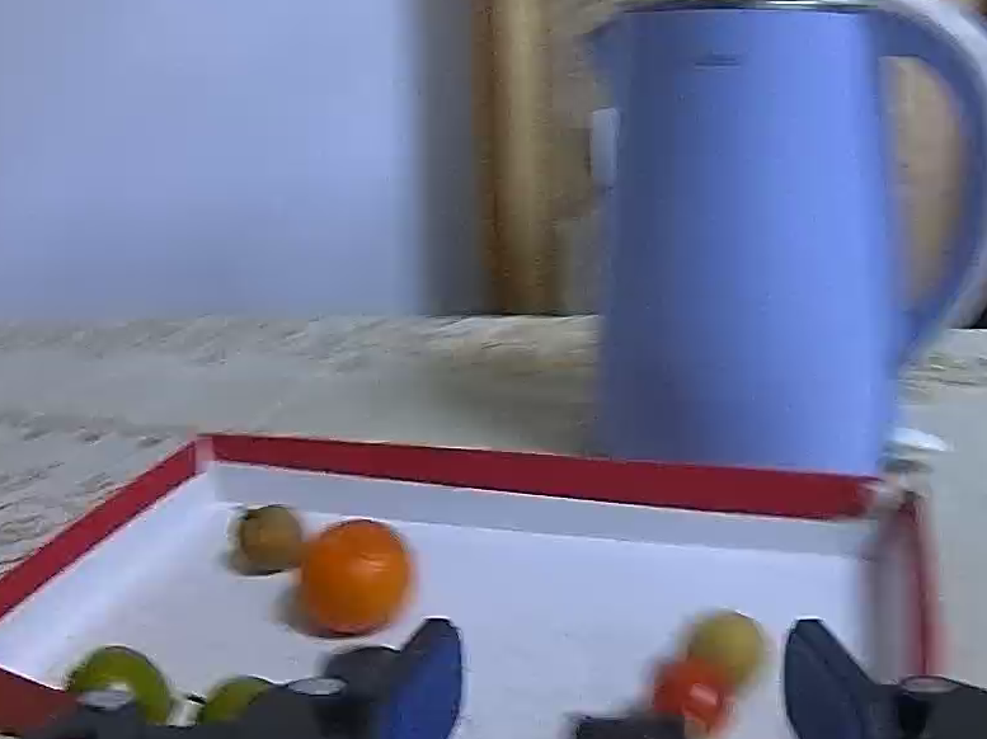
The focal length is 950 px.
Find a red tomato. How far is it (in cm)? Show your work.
Location: (694, 687)
Opposite edges: (660, 671), (727, 716)
Size in the image = √((727 − 660)² + (716 − 671)²) = 81 px
True size ≈ 2.4 cm
Distance from the camera = focal length × true size / size in the image = 950 × 2.4 / 81 = 28.1 cm
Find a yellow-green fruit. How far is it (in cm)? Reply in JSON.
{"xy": [108, 669], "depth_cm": 25.7}
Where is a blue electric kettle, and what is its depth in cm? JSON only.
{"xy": [757, 332], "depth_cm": 41.0}
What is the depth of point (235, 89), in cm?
105.1
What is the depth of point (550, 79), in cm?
101.5
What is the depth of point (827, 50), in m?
0.38
